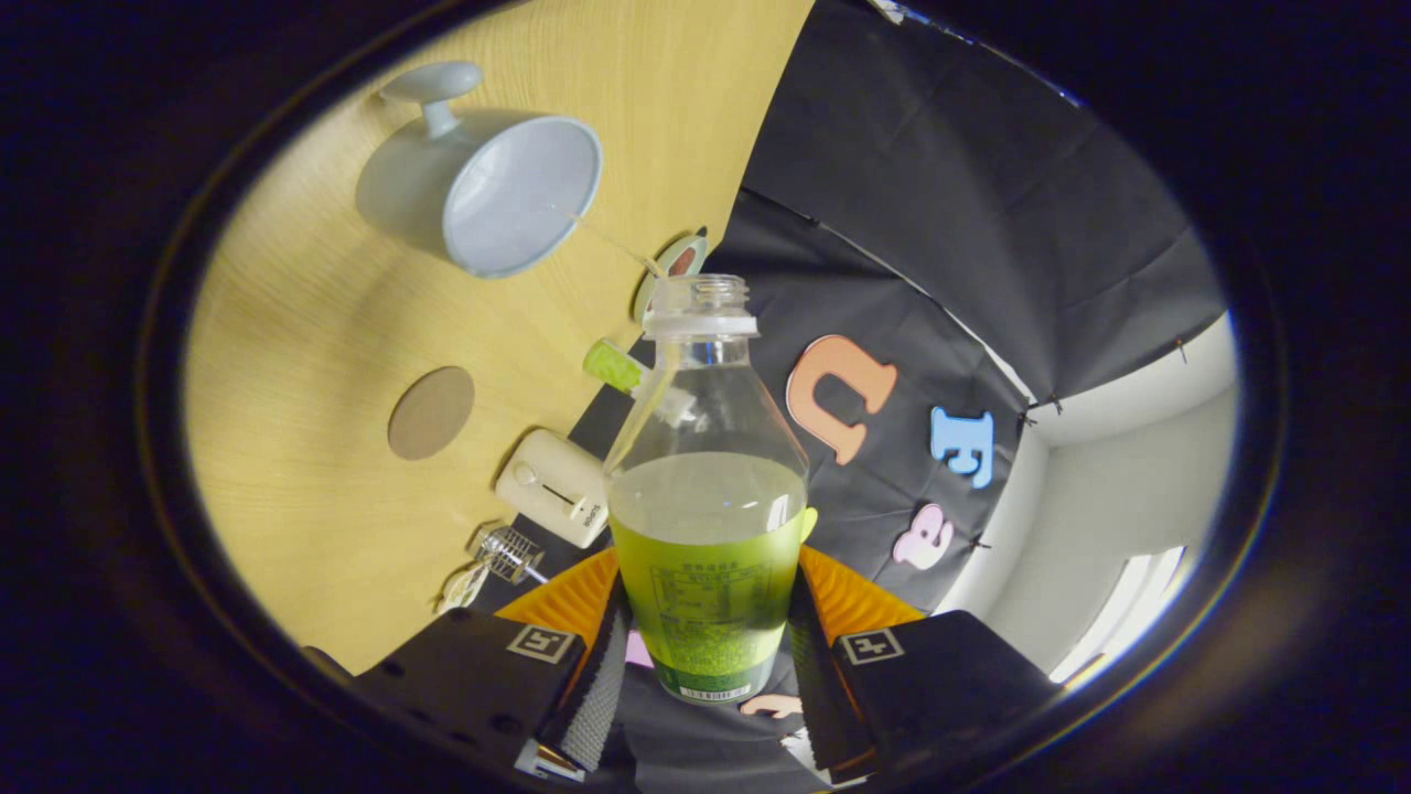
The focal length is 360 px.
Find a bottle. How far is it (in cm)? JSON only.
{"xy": [708, 472], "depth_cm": 9.6}
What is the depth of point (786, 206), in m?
0.832
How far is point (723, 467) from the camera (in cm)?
9.7
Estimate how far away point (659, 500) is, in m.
0.095
